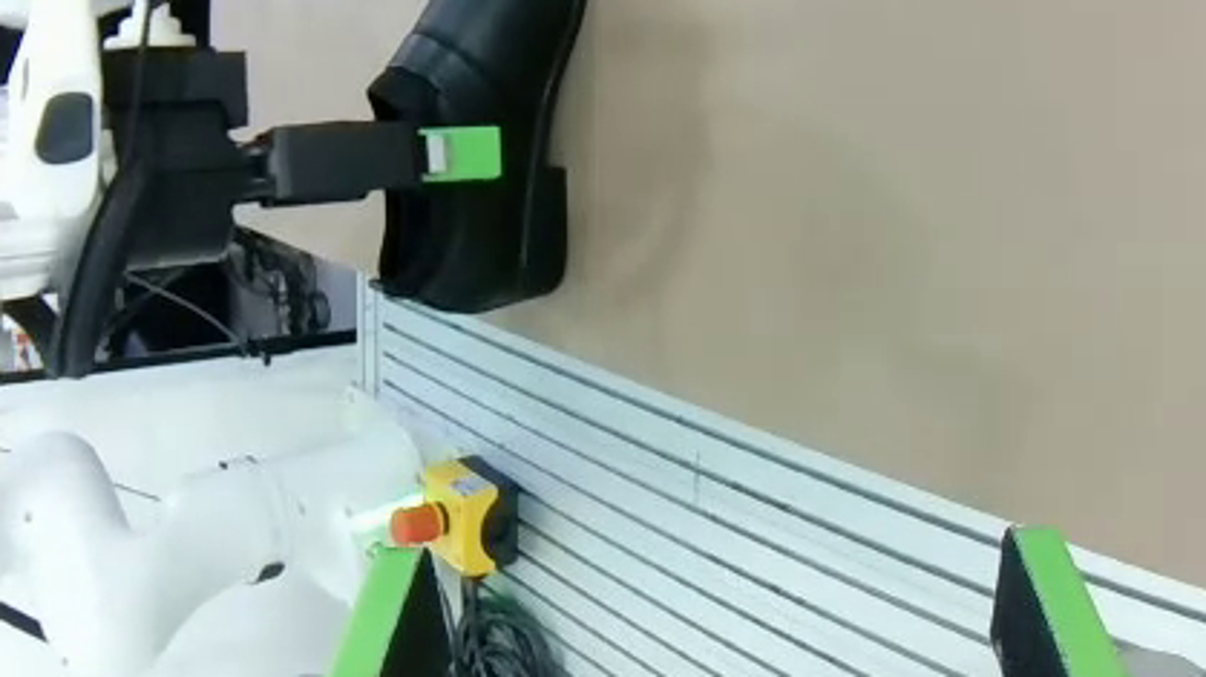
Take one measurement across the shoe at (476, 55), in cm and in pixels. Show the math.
Actual size ≈ 8.7 cm
Opposite edges: (398, 49), (565, 62)
Size in pixels = sqrt((565 - 398)^2 + (62 - 49)^2) = 168 px
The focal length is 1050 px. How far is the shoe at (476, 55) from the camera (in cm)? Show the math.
Distance from the camera = focal length * actual size / size in pixels = 1050 * 8.7 / 168 = 54.4 cm
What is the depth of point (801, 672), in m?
0.66
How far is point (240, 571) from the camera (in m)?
0.85
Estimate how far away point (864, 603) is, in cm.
61.5
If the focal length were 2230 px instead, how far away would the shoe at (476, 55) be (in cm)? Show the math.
Distance from the camera = focal length * actual size / size in pixels = 2230 * 8.7 / 168 = 115.5 cm
